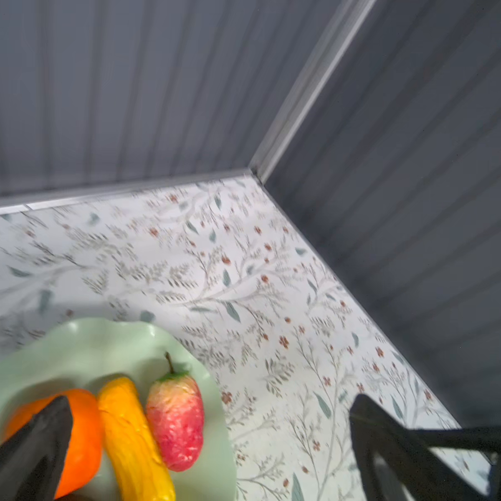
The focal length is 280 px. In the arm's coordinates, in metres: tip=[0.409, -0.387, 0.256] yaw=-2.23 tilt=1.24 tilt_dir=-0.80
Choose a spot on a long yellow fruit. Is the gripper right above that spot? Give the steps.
Long yellow fruit: at (140, 470)
Spot straight below the gripper: (117, 485)
Error right in the picture ≈ 0.014 m
Error up in the picture ≈ 0.007 m
Picture right, in the arm's axes = (cos(yaw), sin(yaw)) = (cos(-2.23), sin(-2.23)) = (-0.612, -0.790)
Picture up, in the arm's axes = (-sin(yaw), cos(yaw)) = (0.790, -0.612)
Move = error right * picture right + error up * picture up = 0.014 * (-0.612, -0.790) + 0.007 * (0.790, -0.612) = (-0.003, -0.015) m
New position = tip + move = (0.409, -0.387) + (-0.003, -0.015) = (0.406, -0.402) m
Length of the move = sqrt((-0.003)^2 + (-0.015)^2) = 0.015 m
Lined up (within 0.02 m)? 0.015 < 0.02, so yes
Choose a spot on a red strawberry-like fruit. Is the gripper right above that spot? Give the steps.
Red strawberry-like fruit: at (174, 408)
Spot straight below the gripper: (117, 485)
Error right in the picture ≈ 0.031 m
Error up in the picture ≈ 0.045 m
Picture right, in the arm's axes = (cos(yaw), sin(yaw)) = (cos(-2.23), sin(-2.23)) = (-0.612, -0.790)
Picture up, in the arm's axes = (-sin(yaw), cos(yaw)) = (0.790, -0.612)
Move = error right * picture right + error up * picture up = 0.031 * (-0.612, -0.790) + 0.045 * (0.790, -0.612) = (0.017, -0.052) m
New position = tip + move = (0.409, -0.387) + (0.017, -0.052) = (0.426, -0.439) m
Length of the move = sqrt(0.017^2 + (-0.052)^2) = 0.055 m
Lined up (within 0.02 m)? 0.055 >= 0.02, so no
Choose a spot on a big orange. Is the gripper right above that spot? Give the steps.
Big orange: at (82, 460)
Spot straight below the gripper: (117, 485)
Error right in the picture ≈ -0.034 m
Error up in the picture ≈ 0.011 m
Picture right, in the arm's axes = (cos(yaw), sin(yaw)) = (cos(-2.23), sin(-2.23)) = (-0.612, -0.790)
Picture up, in the arm's axes = (-sin(yaw), cos(yaw)) = (0.790, -0.612)
Move = error right * picture right + error up * picture up = -0.034 * (-0.612, -0.790) + 0.011 * (0.790, -0.612) = (0.029, 0.020) m
New position = tip + move = (0.409, -0.387) + (0.029, 0.020) = (0.438, -0.367) m
Length of the move = sqrt(0.029^2 + 0.020^2) = 0.035 m
Lined up (within 0.02 m)? 0.035 >= 0.02, so no
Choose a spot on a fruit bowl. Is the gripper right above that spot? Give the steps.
Fruit bowl: at (90, 350)
Spot straight below the gripper: (117, 485)
Error right in the picture ≈ -0.048 m
Error up in the picture ≈ 0.094 m
Picture right, in the arm's axes = (cos(yaw), sin(yaw)) = (cos(-2.23), sin(-2.23)) = (-0.612, -0.790)
Picture up, in the arm's axes = (-sin(yaw), cos(yaw)) = (0.790, -0.612)
Move = error right * picture right + error up * picture up = -0.048 * (-0.612, -0.790) + 0.094 * (0.790, -0.612) = (0.104, -0.020) m
New position = tip + move = (0.409, -0.387) + (0.104, -0.020) = (0.513, -0.407) m
Length of the move = sqrt(0.104^2 + (-0.020)^2) = 0.106 m
Lined up (within 0.02 m)? 0.106 >= 0.02, so no
